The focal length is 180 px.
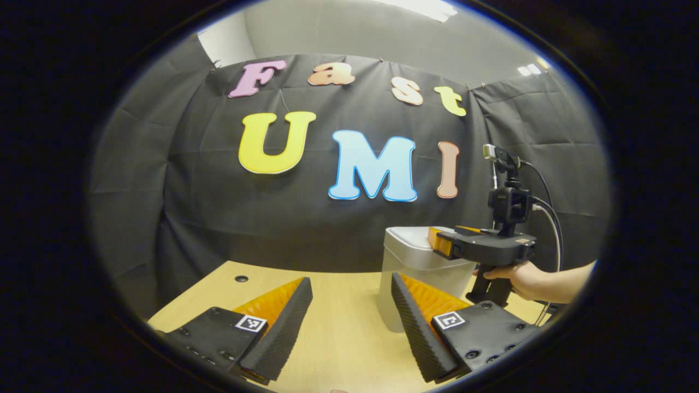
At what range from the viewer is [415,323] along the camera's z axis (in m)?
0.068

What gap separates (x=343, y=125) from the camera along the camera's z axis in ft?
2.383

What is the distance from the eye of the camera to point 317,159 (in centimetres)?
71.6

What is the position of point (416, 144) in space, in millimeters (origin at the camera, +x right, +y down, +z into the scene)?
(345, -328, 787)

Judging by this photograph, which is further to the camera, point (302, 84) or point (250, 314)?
point (302, 84)

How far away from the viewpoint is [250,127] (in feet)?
2.127

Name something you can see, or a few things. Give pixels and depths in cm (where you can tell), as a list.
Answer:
- wooden table (338, 333): 34.1 cm
- white garbage bin (430, 263)

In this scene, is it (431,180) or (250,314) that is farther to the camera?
(431,180)

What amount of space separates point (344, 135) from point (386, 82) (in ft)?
1.616

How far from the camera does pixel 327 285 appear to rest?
2.031 ft

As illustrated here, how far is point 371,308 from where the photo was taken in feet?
1.551

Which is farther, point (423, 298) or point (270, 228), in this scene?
point (270, 228)

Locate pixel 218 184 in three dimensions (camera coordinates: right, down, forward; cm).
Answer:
(-60.0, -9.5, 63.8)

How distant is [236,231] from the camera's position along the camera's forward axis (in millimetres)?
669

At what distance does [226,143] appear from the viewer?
0.632 metres

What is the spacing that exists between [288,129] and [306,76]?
0.390 meters

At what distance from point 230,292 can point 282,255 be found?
1.050ft

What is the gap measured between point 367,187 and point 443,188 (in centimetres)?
41.7
